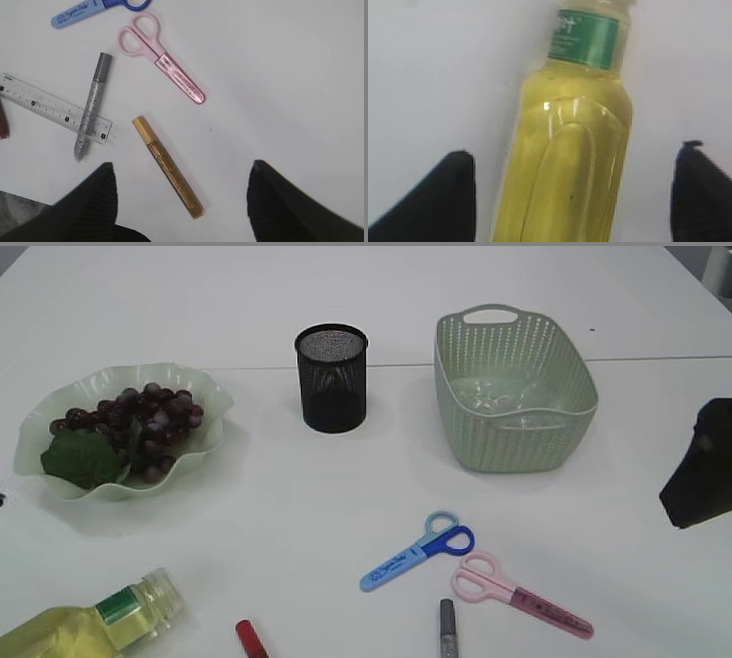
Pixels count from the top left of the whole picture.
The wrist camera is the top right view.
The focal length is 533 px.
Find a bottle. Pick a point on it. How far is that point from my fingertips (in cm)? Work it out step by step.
Where the fingertips would meet: at (575, 188), depth ≈ 12.0 cm
Bottle: at (564, 183), depth ≈ 26.7 cm
Ahead = object depth − fingertip depth = 26.7 − 12.0 = 14.7 cm
Right of the fingertips ≈ -0.2 cm
Down from the fingertips ≈ 3.7 cm
Distance = √(ahead² + right² + down²) = √(14.7² + (-0.2)² + 3.7²) = 15.2 cm
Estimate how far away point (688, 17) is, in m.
0.329
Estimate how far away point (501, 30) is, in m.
0.323
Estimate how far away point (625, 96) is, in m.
0.283
